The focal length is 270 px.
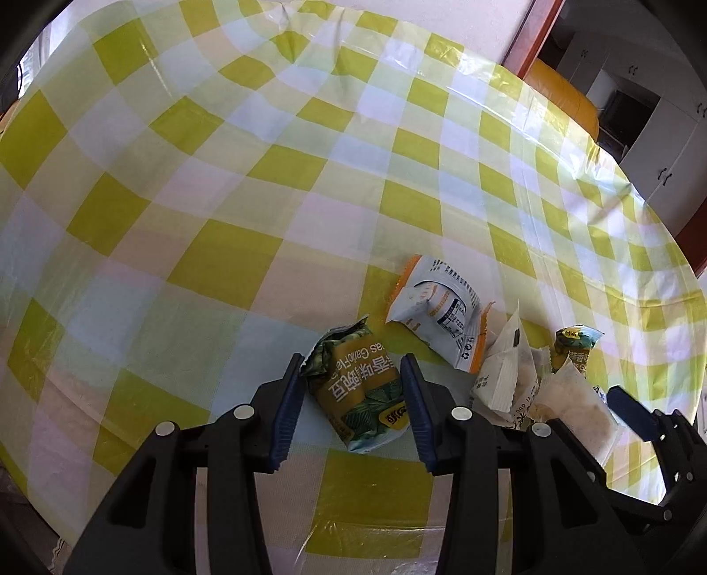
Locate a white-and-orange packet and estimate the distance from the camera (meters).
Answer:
(440, 310), 0.134 meters

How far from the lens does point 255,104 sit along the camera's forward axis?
8.64 inches

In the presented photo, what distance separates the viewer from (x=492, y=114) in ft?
1.02

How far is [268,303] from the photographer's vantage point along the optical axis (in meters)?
0.14

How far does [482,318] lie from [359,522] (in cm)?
12.6

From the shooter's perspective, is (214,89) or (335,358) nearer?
(335,358)

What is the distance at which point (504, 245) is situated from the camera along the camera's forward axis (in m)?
0.24

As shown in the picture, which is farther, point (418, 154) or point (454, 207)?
point (418, 154)

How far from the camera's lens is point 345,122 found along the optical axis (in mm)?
267

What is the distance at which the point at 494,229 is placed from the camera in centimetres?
24.6

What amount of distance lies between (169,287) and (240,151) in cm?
14.3

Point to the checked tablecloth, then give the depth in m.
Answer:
(221, 177), 0.184 m

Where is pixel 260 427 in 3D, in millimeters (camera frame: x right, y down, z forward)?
(-28, 39, 70)

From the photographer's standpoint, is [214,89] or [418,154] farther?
[418,154]

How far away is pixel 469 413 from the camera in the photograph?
7.3cm

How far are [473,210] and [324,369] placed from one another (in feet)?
0.76

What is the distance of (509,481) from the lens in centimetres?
11.4

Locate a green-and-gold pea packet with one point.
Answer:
(360, 389)

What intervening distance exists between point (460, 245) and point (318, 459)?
0.19 m

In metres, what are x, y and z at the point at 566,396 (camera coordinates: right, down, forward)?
(0.125, 0.060, 0.117)
